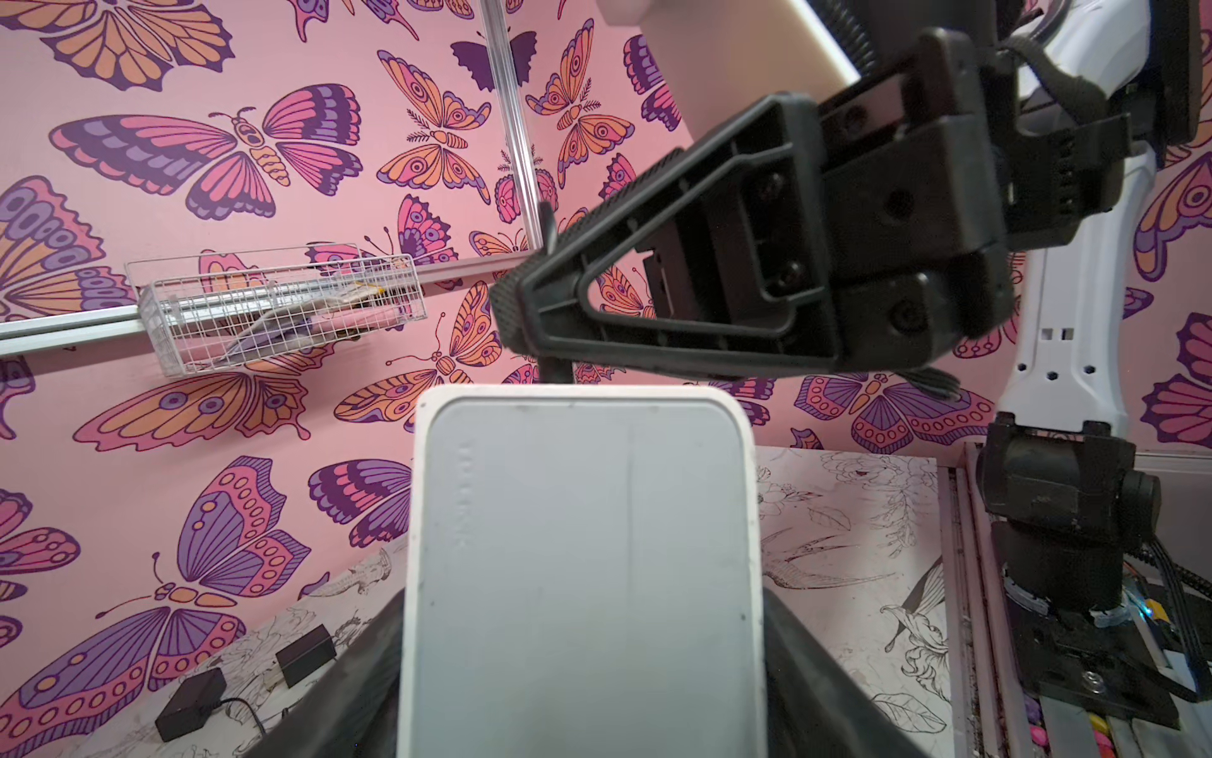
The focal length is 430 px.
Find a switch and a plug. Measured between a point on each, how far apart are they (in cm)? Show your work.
Switch: at (584, 565), depth ≈ 7.2 cm
Plug: at (192, 705), depth ≈ 41.9 cm
Offset in the image plane ≈ 47.4 cm
Depth offset = 41.9 − 7.2 = 34.7 cm
Distance = √(offset in the image plane² + depth offset²) = √(47.4² + 34.7²) = 58.7 cm
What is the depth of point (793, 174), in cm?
10.2
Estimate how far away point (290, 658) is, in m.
0.453
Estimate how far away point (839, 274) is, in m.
0.107
